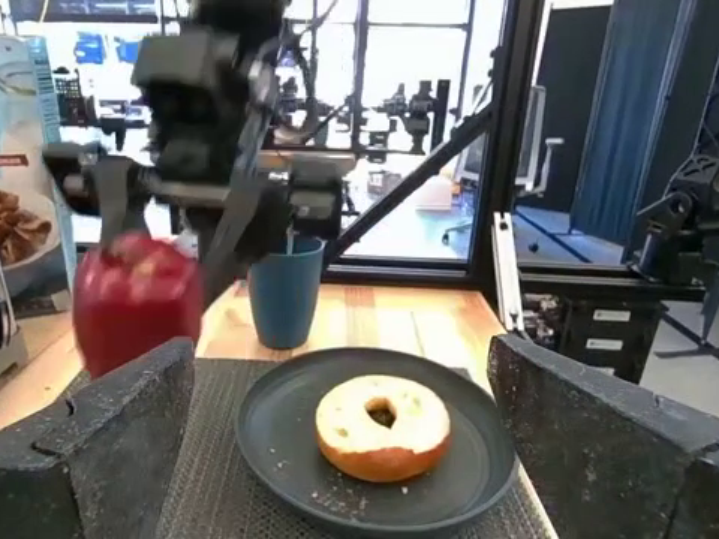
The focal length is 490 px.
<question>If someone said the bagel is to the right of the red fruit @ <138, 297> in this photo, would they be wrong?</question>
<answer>no</answer>
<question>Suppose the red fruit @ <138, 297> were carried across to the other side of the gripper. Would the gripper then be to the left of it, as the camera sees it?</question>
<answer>yes</answer>
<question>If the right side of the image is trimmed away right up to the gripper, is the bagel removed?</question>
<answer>yes</answer>
